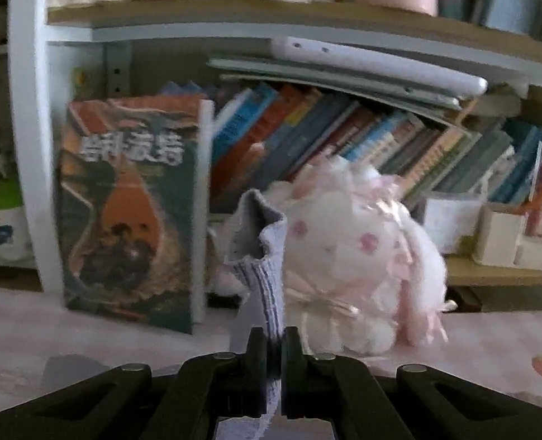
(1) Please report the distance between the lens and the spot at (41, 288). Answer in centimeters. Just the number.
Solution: 47.3
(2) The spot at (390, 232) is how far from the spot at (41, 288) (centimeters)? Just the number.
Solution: 42.2
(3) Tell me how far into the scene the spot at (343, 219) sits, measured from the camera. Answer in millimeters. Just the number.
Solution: 354
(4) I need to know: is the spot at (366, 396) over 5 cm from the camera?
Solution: Yes
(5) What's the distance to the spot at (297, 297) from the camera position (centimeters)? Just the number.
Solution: 37.9
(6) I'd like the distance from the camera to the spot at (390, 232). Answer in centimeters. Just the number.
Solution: 35.6
